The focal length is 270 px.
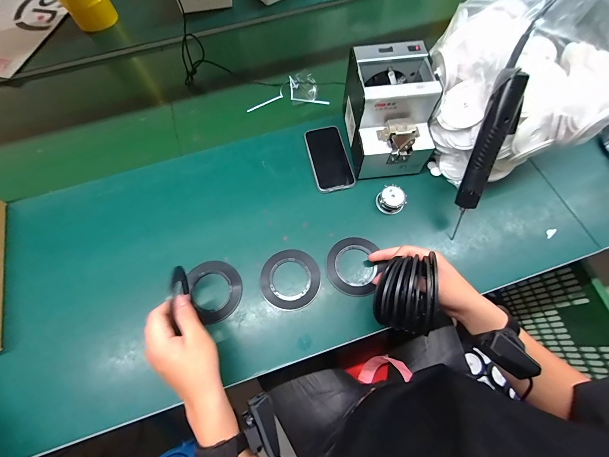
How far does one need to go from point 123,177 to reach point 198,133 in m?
0.183

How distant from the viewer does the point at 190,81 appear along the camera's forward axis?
0.664m

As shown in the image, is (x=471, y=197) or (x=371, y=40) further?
(x=371, y=40)

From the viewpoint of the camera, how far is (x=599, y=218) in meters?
0.502

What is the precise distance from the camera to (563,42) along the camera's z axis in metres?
0.443

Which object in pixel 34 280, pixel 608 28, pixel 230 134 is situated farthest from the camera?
pixel 230 134

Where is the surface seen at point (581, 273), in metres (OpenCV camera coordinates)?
(0.834, 0.134, 0.818)

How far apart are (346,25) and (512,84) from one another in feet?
2.106

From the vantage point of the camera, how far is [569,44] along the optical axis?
437 mm

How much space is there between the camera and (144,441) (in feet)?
2.274

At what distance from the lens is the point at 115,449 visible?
0.650 metres

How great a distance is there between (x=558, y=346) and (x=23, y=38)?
6.100 ft

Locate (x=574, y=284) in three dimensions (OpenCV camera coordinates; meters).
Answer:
(0.830, 0.171, 0.836)

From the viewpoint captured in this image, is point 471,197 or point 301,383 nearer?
point 471,197

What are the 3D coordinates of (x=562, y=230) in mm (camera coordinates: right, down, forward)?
(464, 4, 488)

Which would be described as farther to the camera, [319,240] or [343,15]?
[343,15]

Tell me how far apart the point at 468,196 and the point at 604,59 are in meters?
0.278

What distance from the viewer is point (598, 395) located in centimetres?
32.6

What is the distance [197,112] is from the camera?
63.7 centimetres

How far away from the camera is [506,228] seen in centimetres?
49.1

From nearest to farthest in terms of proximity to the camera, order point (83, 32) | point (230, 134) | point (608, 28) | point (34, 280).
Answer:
point (608, 28), point (34, 280), point (230, 134), point (83, 32)

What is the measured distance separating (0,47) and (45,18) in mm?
143

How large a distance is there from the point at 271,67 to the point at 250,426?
1.020 meters
